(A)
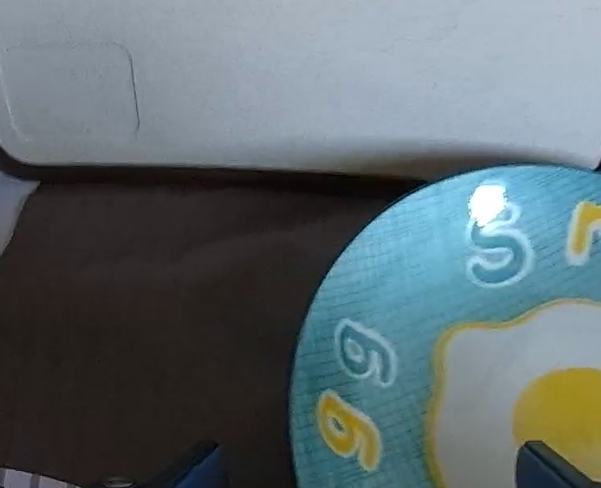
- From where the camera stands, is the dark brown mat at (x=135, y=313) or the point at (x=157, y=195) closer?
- the dark brown mat at (x=135, y=313)
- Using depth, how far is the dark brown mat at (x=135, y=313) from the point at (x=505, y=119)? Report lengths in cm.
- ~16.0 cm
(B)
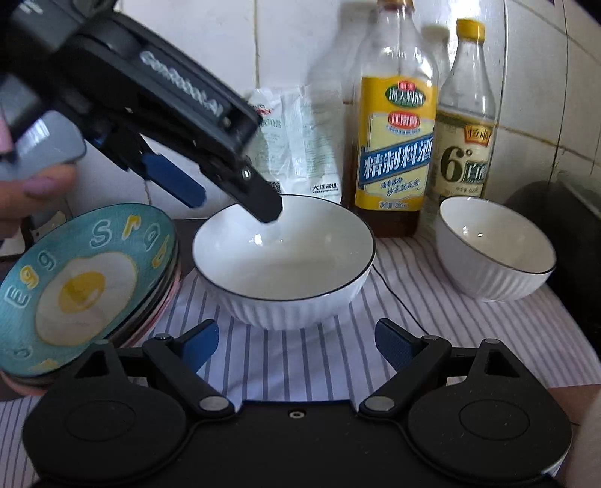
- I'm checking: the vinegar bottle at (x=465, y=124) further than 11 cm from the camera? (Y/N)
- Y
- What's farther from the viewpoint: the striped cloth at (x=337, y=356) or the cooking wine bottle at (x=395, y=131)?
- the cooking wine bottle
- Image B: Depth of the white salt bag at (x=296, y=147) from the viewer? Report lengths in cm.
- ~26.3 cm
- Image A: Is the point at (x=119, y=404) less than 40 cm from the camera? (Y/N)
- Y
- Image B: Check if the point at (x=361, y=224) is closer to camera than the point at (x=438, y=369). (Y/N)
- N
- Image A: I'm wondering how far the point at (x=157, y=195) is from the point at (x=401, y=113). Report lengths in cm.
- ~10.6 cm
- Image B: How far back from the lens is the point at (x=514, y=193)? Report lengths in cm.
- ~32.4 cm
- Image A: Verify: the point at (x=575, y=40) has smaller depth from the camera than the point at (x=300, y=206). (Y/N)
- Y
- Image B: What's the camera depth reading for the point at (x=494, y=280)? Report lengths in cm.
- ~16.5 cm
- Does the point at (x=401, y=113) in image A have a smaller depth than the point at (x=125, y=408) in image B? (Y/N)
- N
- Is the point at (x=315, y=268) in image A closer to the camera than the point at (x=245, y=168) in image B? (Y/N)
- N
